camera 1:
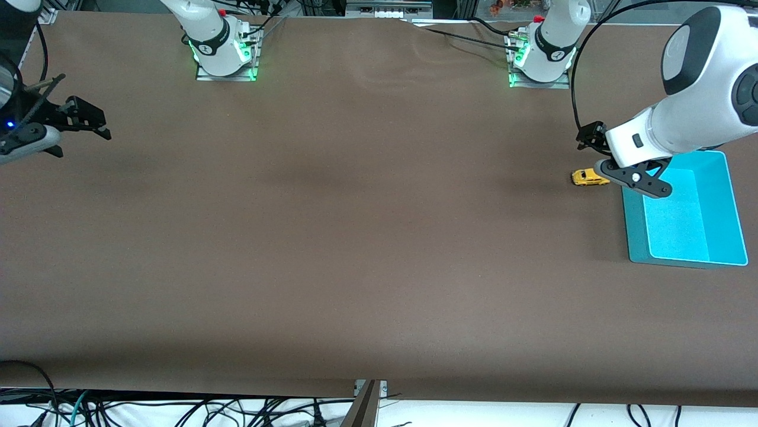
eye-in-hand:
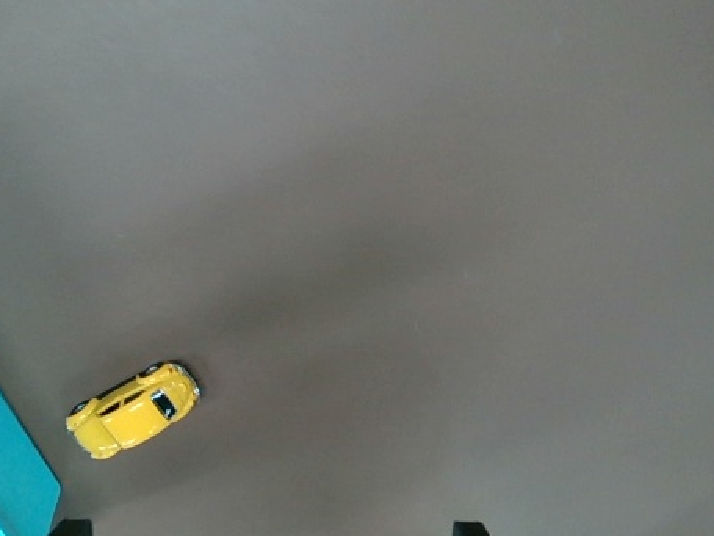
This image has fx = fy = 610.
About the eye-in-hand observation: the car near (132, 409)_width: 48 millimeters.
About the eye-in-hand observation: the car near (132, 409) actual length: 99 millimeters.
